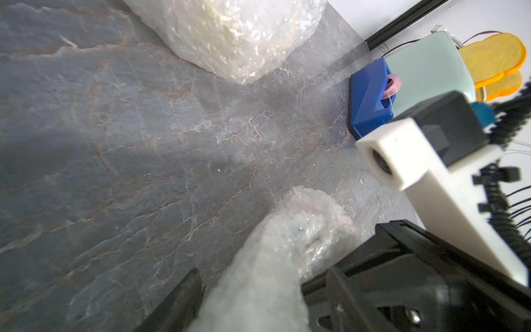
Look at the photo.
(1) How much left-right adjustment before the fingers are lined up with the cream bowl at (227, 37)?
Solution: 1.8 cm to the left
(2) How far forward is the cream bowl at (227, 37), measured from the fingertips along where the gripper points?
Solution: About 4.8 cm
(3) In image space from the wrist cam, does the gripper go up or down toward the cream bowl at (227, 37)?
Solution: Up
